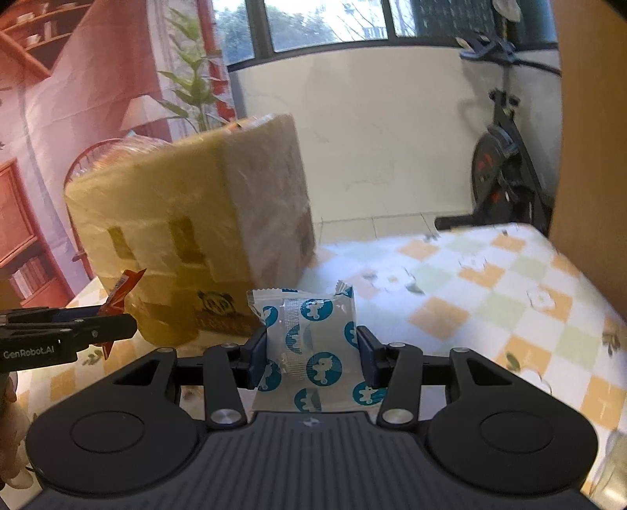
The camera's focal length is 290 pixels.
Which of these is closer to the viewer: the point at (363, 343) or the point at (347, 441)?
I'd say the point at (347, 441).

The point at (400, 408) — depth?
Roughly 5.8 cm from the viewpoint.

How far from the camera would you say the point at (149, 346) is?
32.4 cm.

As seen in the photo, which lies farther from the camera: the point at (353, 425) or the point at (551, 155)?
Farther: the point at (551, 155)

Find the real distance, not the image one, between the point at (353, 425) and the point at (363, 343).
About 6.0 cm, straight-line.

